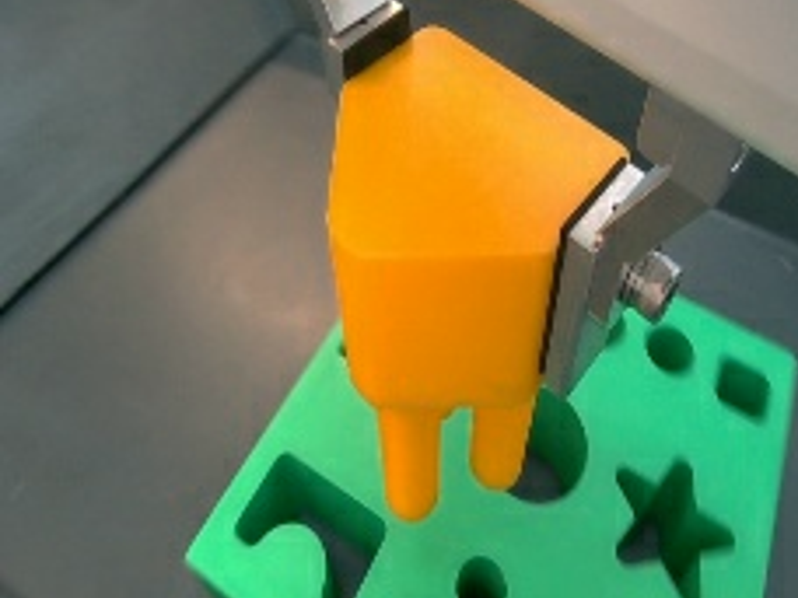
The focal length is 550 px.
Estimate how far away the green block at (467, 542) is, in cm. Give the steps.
Actual span ≈ 24.9 cm
Edges: (218, 505), (762, 587)
Apparent span = √((762 − 218)² + (587 − 505)²) = 550 px
Distance = focal length × actual span ÷ apparent span = 550 × 24.9 ÷ 550 = 24.9 cm
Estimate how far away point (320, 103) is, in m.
0.490
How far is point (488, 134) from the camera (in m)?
0.124
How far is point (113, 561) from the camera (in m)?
0.294
